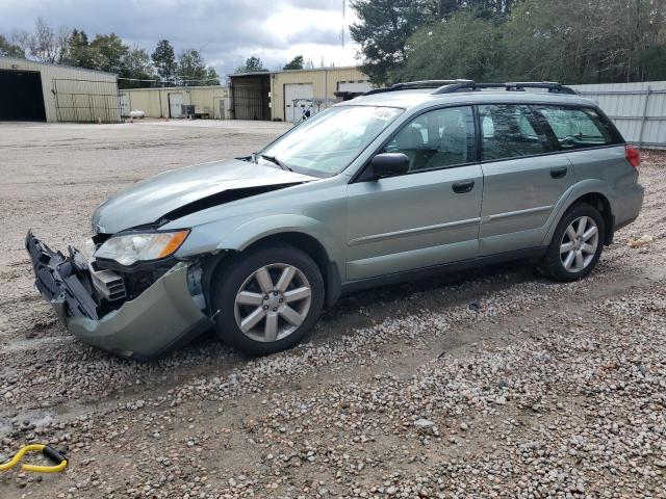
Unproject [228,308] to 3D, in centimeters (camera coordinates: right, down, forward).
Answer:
(-65, 37, 340)

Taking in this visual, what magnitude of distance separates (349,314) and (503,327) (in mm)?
1194

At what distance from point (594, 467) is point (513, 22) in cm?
2398

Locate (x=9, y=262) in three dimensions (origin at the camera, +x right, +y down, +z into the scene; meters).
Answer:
(-3.40, 0.14, 5.73)

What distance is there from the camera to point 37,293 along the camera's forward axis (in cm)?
477

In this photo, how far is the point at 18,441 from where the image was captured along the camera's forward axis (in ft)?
9.18

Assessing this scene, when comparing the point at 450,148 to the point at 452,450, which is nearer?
the point at 452,450

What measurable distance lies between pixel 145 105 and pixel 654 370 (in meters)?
69.3

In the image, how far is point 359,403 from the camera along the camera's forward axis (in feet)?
10.3

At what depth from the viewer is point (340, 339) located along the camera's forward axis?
394 cm

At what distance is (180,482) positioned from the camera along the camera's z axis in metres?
2.52

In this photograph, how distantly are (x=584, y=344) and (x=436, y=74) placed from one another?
24.3 meters

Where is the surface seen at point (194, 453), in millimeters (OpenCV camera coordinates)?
(-694, 1021, 2719)

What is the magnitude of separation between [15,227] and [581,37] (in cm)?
1983

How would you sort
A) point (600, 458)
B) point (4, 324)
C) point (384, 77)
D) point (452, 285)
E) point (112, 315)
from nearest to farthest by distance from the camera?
point (600, 458), point (112, 315), point (4, 324), point (452, 285), point (384, 77)

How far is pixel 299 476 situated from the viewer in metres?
2.57

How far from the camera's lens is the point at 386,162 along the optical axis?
378cm

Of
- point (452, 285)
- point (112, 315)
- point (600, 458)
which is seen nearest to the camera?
point (600, 458)

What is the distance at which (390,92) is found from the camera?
513 cm

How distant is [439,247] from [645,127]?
15827mm

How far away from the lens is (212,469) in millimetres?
2609

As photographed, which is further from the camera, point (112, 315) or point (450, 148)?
point (450, 148)

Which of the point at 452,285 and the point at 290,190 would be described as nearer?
the point at 290,190
